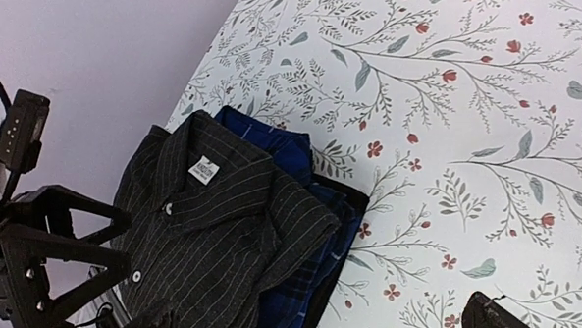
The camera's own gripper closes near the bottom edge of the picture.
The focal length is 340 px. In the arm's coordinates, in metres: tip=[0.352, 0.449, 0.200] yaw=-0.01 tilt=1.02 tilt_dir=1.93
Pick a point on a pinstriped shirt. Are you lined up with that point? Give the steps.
Pinstriped shirt: at (217, 243)
Where the gripper would land if lowered vertically: (439, 302)
Offset right in the image ~ -0.149 m
Offset up in the image ~ 0.054 m
Image right, in the arm's axes = (cos(yaw), sin(yaw)) = (cos(-0.01), sin(-0.01)) = (1.000, -0.010)
Image up, in the arm's axes = (-sin(yaw), cos(yaw)) = (0.010, 1.000)
Move = offset right * image right + offset up * image up = -0.149 * (1.000, -0.010) + 0.054 * (0.010, 1.000) = (-0.148, 0.055) m
Target = tip + move = (0.352, 0.449) + (-0.148, 0.055) = (0.204, 0.504) m
Distance to move = sqrt((-0.148)**2 + 0.055**2) = 0.158 m
Lined up (within 0.02 m)? 0.158 >= 0.02, so no
